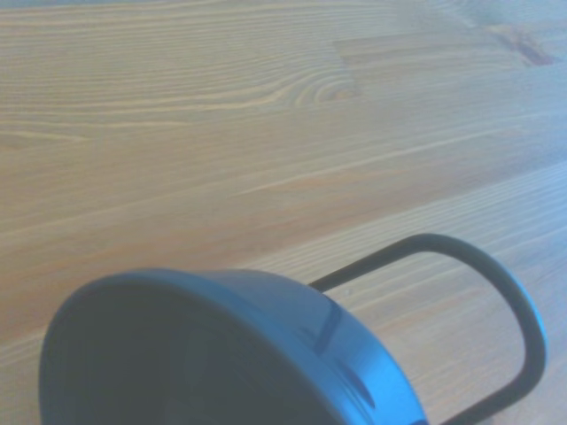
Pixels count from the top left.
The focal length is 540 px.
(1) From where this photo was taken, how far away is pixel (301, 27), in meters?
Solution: Close to 0.366 m.
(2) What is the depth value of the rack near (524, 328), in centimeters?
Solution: It's roughly 30.5 cm from the lens.
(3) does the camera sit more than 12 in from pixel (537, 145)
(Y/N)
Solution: Y
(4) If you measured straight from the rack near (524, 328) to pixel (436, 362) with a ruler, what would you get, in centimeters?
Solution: I get 6.5 cm.
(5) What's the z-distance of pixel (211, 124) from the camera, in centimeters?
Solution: Looks like 30.1 cm.
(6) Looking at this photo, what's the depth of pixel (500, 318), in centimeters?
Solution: 30.3 cm or so.
